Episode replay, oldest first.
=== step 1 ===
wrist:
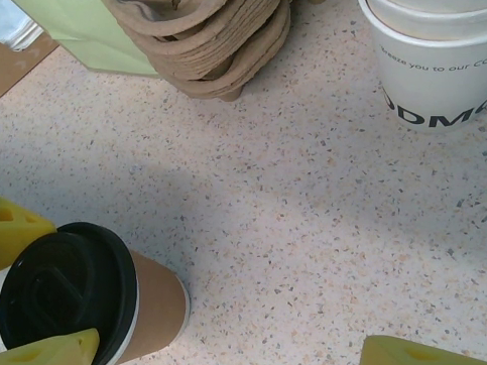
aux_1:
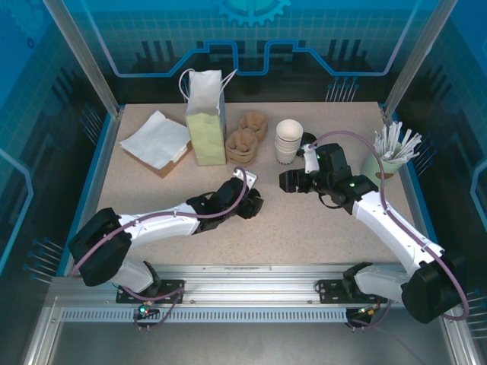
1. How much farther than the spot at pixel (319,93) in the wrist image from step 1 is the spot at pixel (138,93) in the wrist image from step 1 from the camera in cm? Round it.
Around 6 cm
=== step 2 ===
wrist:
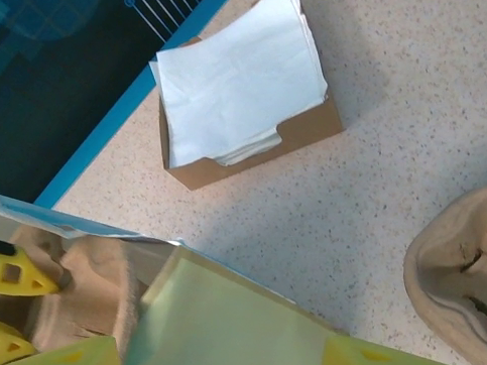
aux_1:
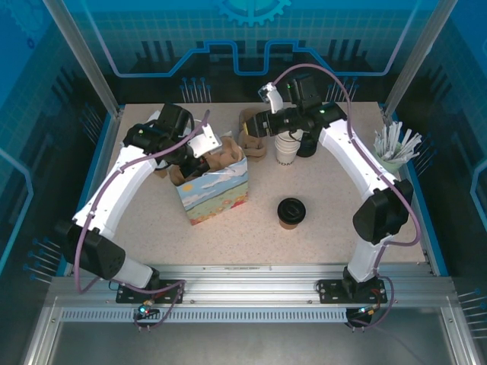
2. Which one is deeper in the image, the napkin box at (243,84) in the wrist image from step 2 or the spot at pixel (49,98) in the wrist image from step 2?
The spot at pixel (49,98) in the wrist image from step 2
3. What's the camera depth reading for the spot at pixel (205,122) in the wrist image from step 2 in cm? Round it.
Around 50 cm
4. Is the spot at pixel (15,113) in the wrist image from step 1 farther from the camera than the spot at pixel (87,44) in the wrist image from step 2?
No
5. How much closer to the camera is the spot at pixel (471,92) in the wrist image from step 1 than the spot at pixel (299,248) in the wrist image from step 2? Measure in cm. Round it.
19 cm
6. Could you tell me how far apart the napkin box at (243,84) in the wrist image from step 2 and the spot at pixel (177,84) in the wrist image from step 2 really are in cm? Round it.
Around 11 cm
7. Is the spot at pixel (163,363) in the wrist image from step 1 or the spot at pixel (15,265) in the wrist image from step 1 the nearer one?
The spot at pixel (15,265) in the wrist image from step 1
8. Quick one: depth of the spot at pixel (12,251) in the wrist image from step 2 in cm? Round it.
Around 19 cm
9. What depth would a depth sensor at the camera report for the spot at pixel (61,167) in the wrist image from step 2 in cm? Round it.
Around 71 cm
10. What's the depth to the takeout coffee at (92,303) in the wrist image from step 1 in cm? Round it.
Around 19 cm
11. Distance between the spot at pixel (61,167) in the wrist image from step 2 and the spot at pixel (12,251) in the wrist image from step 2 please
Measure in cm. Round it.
Around 56 cm
